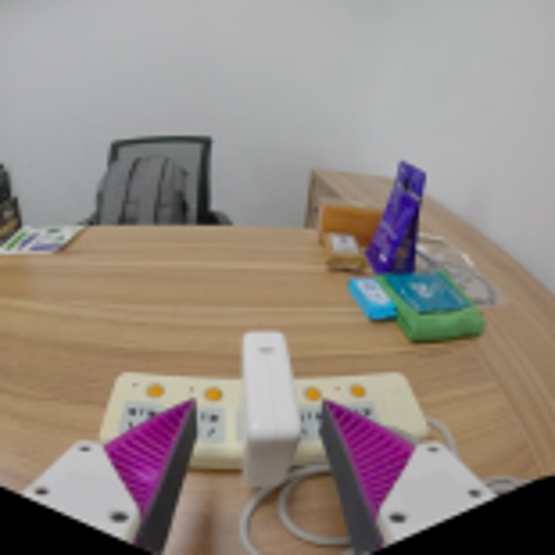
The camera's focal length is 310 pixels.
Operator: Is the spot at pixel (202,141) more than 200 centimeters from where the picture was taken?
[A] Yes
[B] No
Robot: B
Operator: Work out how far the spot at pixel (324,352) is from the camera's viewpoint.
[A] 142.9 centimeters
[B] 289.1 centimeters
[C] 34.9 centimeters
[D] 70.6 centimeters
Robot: C
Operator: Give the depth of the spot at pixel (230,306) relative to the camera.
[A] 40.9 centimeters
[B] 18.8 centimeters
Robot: A
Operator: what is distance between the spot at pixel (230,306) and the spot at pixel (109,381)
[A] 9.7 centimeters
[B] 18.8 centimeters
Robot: B
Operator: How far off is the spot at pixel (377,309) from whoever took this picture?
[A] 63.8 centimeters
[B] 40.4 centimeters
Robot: B
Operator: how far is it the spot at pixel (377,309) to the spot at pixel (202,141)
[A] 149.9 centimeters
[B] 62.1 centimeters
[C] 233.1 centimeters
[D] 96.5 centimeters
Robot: D
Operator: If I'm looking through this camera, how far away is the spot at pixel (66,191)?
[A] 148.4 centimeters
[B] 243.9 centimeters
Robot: A
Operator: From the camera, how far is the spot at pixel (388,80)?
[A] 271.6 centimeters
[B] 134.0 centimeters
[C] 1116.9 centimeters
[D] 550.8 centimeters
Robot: B
